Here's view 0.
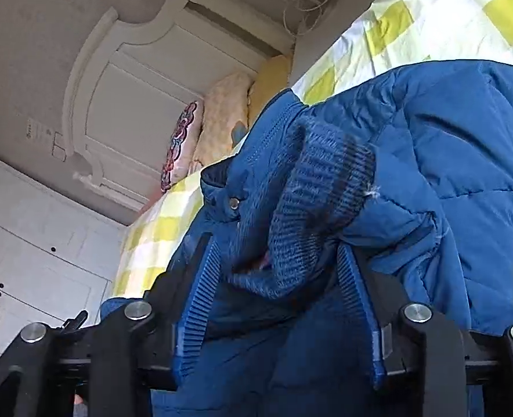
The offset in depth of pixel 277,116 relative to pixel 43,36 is -93.0 cm.
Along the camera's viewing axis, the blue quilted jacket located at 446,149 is 14.3 cm out.
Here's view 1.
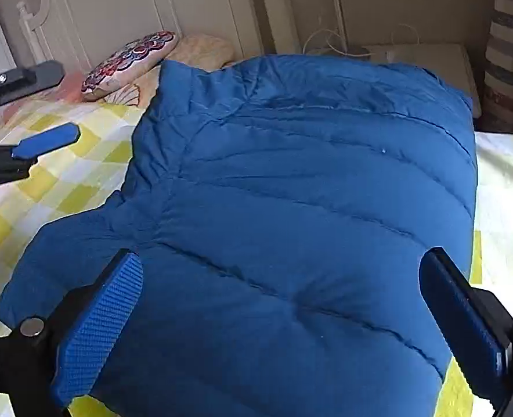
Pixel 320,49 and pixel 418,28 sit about 30.1 cm from each other.
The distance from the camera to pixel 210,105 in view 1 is 27.6 cm.
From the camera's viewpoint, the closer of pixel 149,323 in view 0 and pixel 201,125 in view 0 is pixel 149,323 in view 0.
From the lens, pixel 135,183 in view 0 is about 205.0 cm away.
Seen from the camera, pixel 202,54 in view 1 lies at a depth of 107.0 cm.
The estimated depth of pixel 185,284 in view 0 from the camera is 9.6 cm.
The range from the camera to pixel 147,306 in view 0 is 8.5 cm.
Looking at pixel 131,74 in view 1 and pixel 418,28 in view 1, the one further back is pixel 131,74 in view 1.
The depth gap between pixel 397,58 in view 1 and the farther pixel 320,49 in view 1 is 12.9 cm.
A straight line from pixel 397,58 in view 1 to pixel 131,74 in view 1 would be 79.0 cm long.
